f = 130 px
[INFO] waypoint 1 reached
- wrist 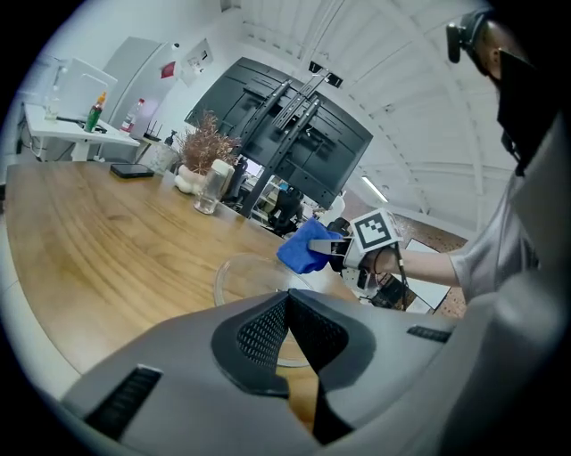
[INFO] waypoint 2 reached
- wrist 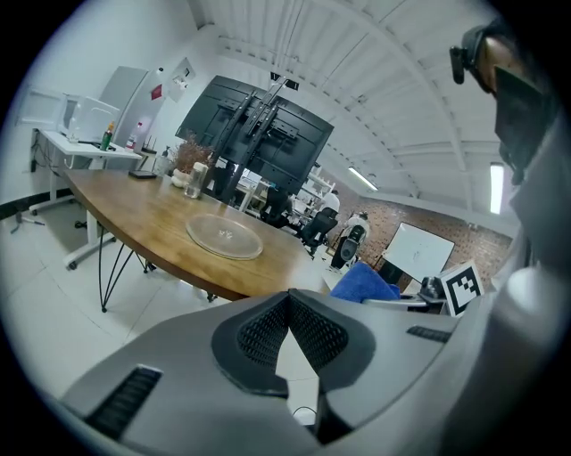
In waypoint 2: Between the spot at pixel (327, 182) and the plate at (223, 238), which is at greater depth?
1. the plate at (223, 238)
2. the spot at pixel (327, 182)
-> 2. the spot at pixel (327, 182)
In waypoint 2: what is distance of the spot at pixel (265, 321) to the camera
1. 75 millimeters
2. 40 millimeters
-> 1. 75 millimeters
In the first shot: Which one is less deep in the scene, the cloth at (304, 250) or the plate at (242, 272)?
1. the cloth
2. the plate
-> 2. the plate
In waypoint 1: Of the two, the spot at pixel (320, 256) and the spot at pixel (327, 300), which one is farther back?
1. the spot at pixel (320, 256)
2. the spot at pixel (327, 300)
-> 1. the spot at pixel (320, 256)
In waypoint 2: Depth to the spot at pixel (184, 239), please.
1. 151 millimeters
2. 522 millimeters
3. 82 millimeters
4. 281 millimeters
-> 4. 281 millimeters
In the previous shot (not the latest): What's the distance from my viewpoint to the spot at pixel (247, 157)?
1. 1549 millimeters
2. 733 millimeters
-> 2. 733 millimeters
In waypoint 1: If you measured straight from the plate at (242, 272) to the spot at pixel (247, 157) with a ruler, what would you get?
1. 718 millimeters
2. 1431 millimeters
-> 1. 718 millimeters
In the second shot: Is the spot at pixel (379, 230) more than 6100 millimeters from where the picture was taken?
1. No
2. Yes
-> 1. No
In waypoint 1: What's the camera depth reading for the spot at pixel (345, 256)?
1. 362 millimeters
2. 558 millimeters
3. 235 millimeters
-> 3. 235 millimeters
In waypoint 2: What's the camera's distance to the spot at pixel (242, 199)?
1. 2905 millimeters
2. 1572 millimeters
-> 1. 2905 millimeters
